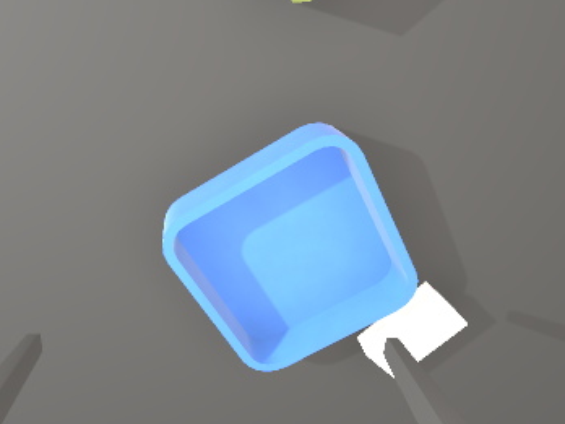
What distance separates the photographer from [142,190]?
0.895 feet

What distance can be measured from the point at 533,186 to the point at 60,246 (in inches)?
12.50

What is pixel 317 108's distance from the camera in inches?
10.85

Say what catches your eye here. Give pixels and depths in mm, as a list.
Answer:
- tray [291,249]: 307 mm

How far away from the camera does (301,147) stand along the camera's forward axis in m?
0.25

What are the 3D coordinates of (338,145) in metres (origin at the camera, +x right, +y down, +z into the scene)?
(0.029, -0.036, 0.255)

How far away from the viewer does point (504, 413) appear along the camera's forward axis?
16.60 inches

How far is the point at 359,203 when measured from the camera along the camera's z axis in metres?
0.30

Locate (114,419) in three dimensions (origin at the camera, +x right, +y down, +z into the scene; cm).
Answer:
(-13.6, 16.8, 34.1)

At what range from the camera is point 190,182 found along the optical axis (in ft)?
0.91

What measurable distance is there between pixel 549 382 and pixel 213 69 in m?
0.39

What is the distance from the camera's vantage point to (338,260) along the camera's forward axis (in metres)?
0.32

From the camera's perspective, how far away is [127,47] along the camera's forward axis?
0.789 feet
